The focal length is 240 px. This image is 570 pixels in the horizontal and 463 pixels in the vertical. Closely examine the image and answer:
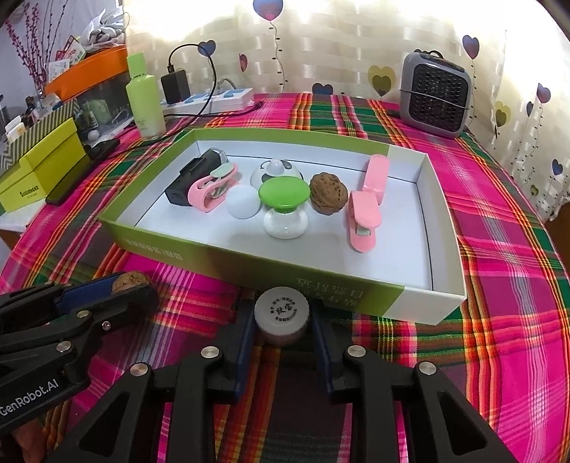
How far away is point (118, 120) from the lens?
0.448 m

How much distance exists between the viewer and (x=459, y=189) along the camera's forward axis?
206 millimetres

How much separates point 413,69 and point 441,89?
2.03 inches

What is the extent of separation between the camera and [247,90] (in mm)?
389

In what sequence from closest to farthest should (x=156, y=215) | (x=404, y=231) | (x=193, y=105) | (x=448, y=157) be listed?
(x=404, y=231), (x=156, y=215), (x=448, y=157), (x=193, y=105)

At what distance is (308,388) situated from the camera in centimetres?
9.8

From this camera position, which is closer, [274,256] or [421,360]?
[421,360]

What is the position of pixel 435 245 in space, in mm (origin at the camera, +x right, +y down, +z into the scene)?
(104, 8, 140)

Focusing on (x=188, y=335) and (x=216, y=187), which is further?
(x=216, y=187)

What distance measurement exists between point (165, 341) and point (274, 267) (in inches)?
3.16

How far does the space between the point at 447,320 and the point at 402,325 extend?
33mm

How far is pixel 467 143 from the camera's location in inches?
12.12

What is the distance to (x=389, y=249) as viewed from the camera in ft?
0.503

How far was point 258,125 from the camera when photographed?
0.316 m

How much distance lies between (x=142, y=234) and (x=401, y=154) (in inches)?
8.47

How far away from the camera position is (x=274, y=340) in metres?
0.105

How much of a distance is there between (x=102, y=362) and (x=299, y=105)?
0.437 metres

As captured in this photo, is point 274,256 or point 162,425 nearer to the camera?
point 162,425

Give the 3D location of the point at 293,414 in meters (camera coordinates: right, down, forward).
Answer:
(0.005, 0.087, 0.089)

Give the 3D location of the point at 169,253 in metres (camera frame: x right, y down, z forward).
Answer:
(-0.073, 0.013, 0.136)

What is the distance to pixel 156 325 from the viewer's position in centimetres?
12.1

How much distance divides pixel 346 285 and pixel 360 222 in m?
0.049

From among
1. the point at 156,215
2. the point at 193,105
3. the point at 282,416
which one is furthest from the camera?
the point at 193,105
